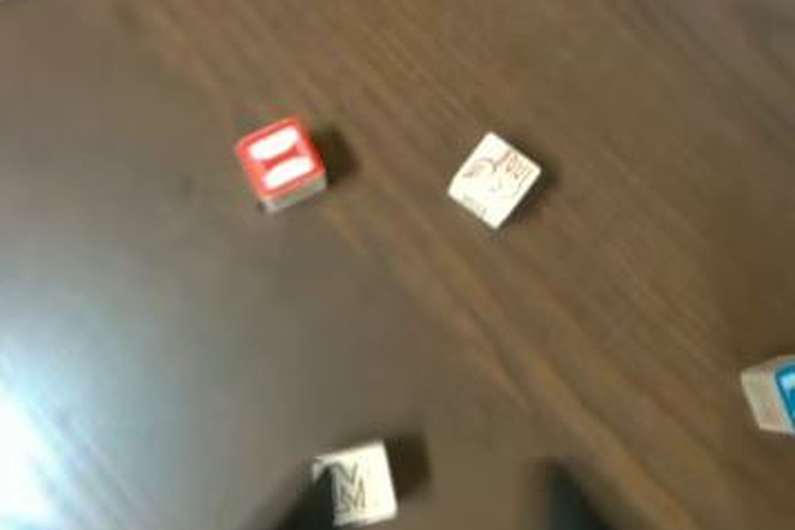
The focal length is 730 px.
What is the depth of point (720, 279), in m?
0.366
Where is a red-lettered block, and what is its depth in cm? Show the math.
Location: (283, 163)
Endpoints: (265, 130), (299, 198)
Apparent size = √((299 − 265)² + (198 − 130)²) = 76 px
Physical size ≈ 3.4 cm
Depth = focal length × physical size / apparent size = 730 × 3.4 / 76 = 32.7 cm
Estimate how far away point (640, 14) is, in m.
0.389
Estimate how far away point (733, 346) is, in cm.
36.0
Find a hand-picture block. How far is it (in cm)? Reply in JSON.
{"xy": [791, 384], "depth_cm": 32.8}
